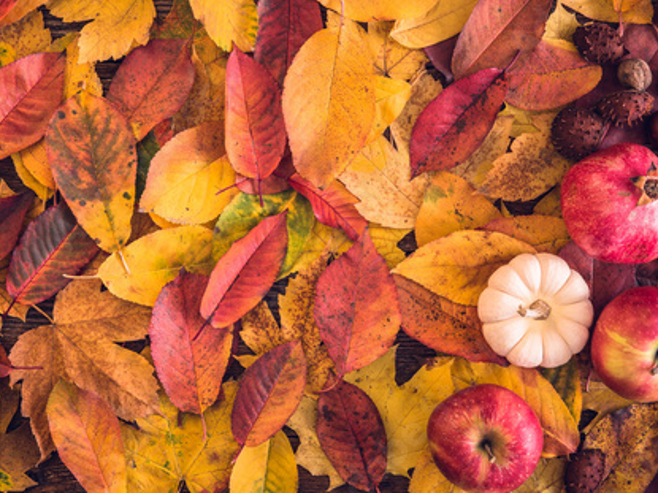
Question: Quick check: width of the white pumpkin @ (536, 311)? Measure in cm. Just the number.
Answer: 7.5

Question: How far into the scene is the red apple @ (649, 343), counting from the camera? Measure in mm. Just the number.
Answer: 416

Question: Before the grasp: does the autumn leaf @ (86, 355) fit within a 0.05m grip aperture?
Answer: no

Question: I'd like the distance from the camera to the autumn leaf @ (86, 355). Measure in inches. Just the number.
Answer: 17.9

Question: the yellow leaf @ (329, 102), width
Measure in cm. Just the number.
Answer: 5.9

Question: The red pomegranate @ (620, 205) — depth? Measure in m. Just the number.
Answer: 0.415

